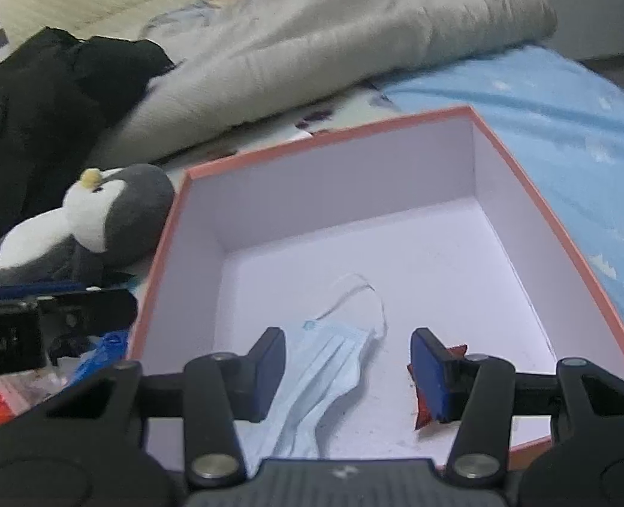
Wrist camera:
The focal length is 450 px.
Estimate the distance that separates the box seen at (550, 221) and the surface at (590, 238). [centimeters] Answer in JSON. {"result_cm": 17.1}
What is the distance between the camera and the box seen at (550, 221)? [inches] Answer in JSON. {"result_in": 11.0}
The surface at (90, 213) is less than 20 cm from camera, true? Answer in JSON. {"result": false}
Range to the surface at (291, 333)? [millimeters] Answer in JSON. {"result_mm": 415}
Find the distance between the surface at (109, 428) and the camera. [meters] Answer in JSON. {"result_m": 0.065}
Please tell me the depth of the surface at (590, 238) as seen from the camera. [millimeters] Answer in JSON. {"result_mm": 399}
